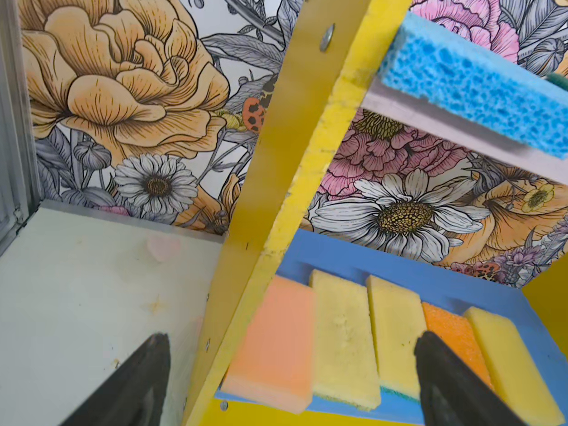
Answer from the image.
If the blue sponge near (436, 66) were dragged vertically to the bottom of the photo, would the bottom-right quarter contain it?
Yes
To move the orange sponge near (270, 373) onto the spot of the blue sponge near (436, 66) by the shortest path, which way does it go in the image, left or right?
Right
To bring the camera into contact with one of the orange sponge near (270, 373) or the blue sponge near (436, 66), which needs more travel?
The orange sponge
